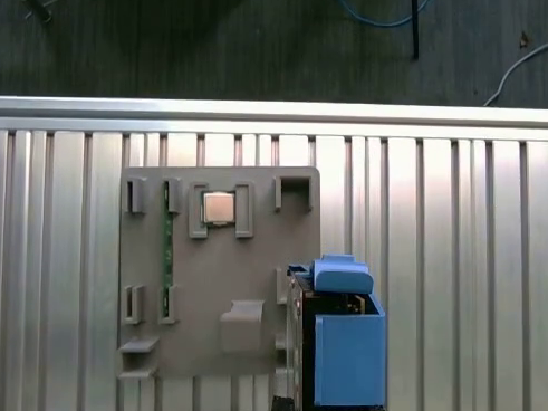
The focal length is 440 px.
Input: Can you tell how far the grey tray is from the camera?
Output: 18.0in
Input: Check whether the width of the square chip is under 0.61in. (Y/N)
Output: N
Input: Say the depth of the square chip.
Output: 17.8in
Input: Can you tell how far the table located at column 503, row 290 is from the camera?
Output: 19.0in
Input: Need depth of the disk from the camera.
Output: 4.9in
